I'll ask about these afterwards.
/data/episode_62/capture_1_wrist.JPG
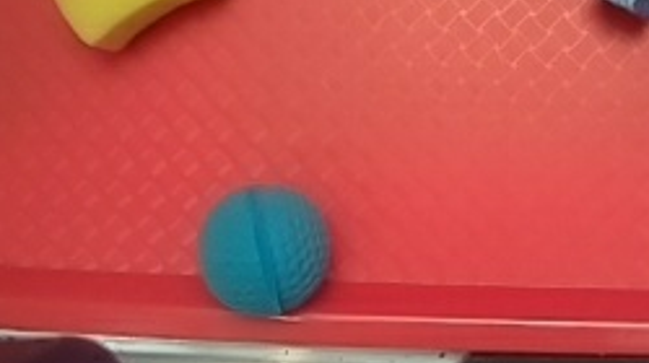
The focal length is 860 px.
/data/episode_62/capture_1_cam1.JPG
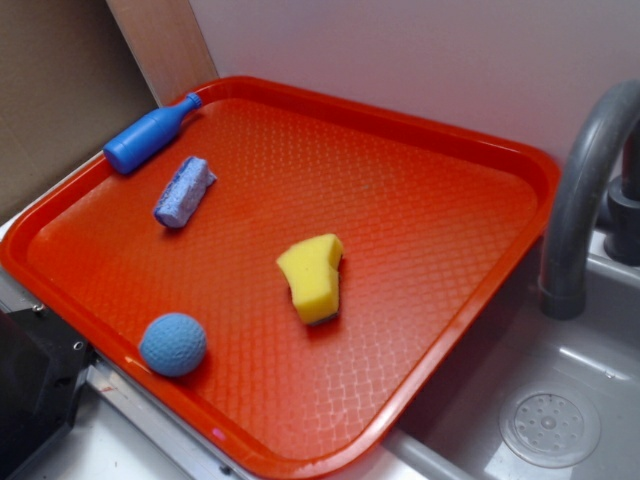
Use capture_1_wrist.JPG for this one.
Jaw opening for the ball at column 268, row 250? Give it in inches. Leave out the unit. 1.5
